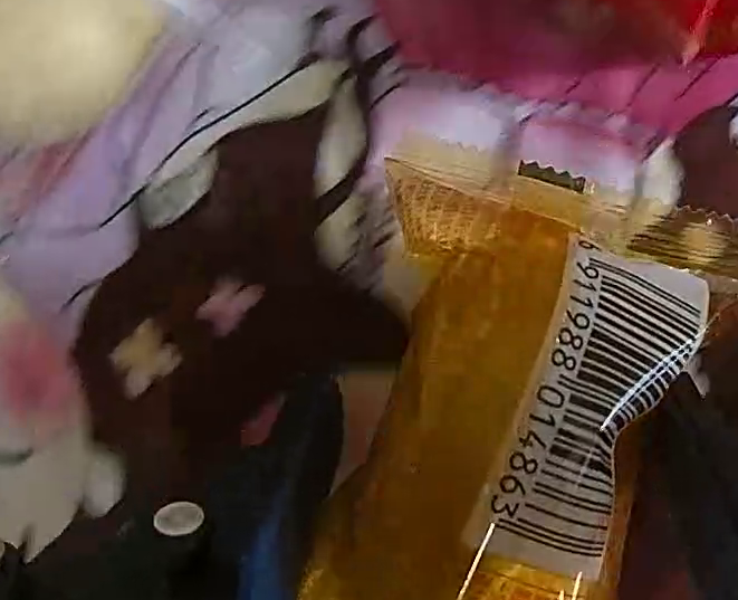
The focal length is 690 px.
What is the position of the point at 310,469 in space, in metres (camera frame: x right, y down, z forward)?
(-0.009, 0.024, 0.095)

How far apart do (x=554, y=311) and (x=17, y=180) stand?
11.8cm

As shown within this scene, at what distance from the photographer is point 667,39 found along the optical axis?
0.333 ft

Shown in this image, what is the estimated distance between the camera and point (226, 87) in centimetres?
14.2

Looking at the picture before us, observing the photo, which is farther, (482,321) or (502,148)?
(502,148)

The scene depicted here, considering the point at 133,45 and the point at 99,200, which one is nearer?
the point at 133,45

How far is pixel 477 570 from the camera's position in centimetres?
8.1

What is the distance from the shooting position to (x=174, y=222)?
0.454 feet

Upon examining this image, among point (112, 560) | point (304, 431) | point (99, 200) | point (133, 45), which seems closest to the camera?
point (112, 560)

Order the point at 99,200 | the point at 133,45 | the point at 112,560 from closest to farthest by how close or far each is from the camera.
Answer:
1. the point at 112,560
2. the point at 133,45
3. the point at 99,200

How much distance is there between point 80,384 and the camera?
13.6 centimetres

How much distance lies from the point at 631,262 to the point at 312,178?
0.231 feet

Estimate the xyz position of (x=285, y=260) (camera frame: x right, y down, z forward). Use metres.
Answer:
(-0.017, -0.008, 0.138)

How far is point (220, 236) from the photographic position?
0.138 metres

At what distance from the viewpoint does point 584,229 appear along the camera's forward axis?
0.318 feet

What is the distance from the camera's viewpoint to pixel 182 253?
138 mm

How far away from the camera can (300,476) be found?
0.299ft

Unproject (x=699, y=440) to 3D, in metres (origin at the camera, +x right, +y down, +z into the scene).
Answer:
(0.046, 0.021, 0.088)

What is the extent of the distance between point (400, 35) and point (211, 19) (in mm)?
43

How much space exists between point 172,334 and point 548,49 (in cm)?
10.2

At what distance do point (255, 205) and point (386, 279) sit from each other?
0.102ft

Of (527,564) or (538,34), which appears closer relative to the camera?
(527,564)
